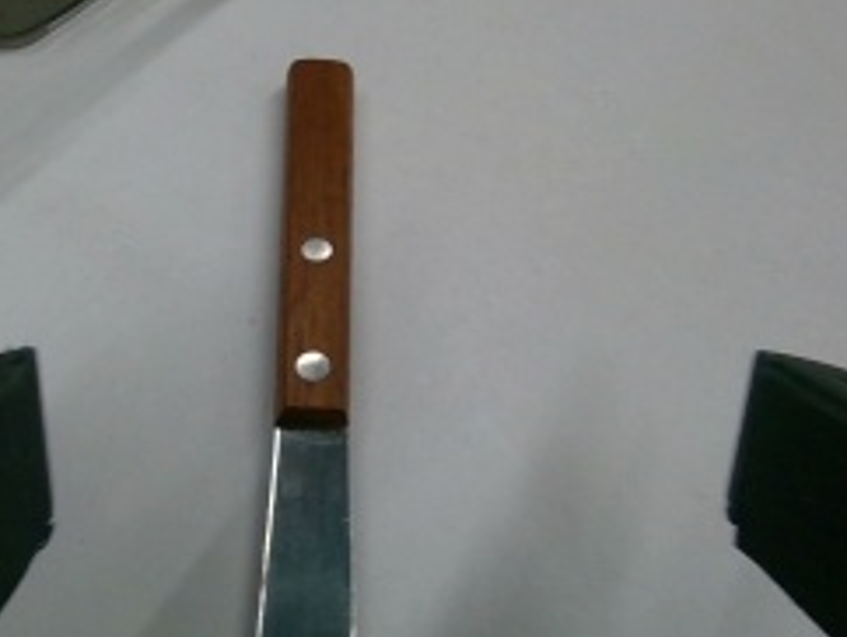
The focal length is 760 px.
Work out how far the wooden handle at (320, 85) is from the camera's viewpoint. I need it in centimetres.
Relative to the camera, the wooden handle at (320, 85) sits at a depth of 17.8 centimetres.
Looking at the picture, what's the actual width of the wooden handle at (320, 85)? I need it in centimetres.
The wooden handle at (320, 85) is approximately 1.3 centimetres in width.
